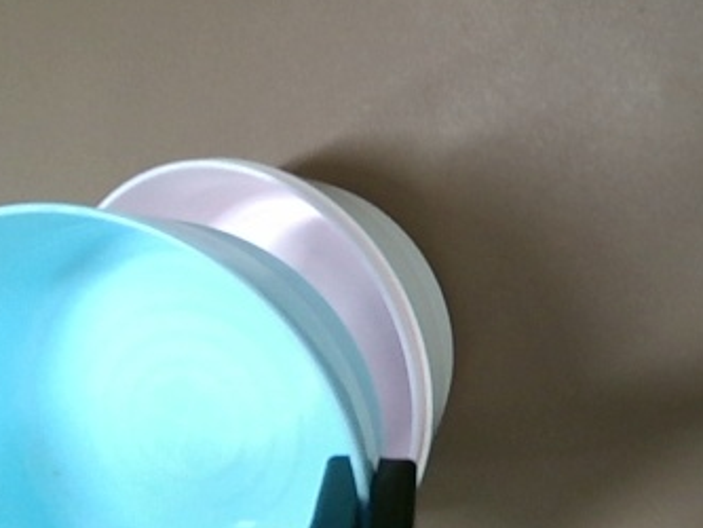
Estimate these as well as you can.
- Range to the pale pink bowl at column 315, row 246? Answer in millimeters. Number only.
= 233
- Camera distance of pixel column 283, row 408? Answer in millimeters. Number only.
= 198
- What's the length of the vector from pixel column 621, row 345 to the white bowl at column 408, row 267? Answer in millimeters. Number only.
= 63
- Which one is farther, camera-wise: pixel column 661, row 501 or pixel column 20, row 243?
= pixel column 661, row 501
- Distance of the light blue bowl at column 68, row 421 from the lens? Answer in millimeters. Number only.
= 210
